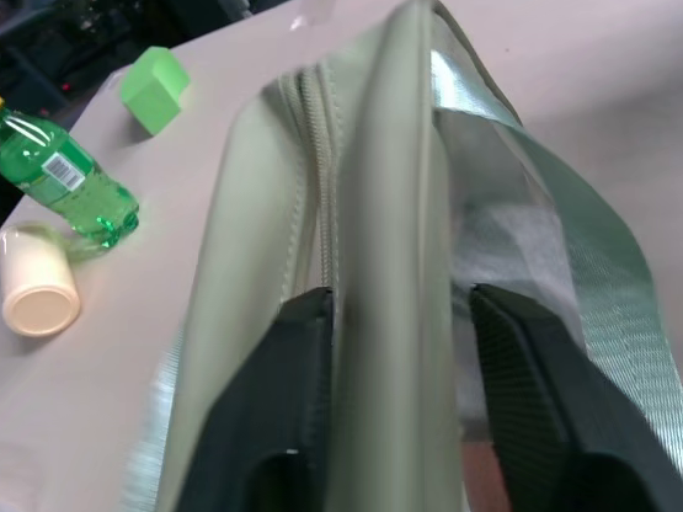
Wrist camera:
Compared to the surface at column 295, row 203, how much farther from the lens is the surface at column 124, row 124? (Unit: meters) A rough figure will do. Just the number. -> 0.50
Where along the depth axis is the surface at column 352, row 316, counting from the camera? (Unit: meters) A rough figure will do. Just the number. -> 0.09
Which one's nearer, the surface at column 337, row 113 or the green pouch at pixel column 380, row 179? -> green pouch at pixel column 380, row 179
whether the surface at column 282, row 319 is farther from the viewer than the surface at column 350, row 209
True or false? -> false
